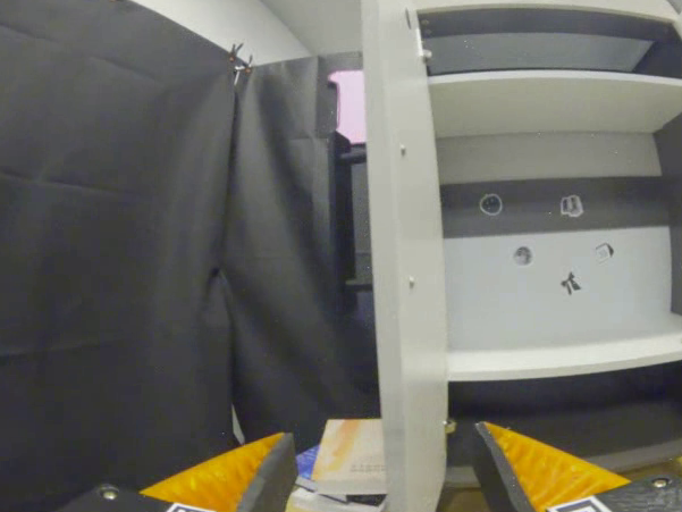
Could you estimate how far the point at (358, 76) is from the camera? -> 42.6 inches
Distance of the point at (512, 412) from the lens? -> 24.0 inches
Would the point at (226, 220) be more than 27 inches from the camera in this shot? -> Yes
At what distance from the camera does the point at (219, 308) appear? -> 41.9 inches
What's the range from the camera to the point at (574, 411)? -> 21.4 inches
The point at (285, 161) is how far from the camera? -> 43.6 inches
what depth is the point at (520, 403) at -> 23.8 inches
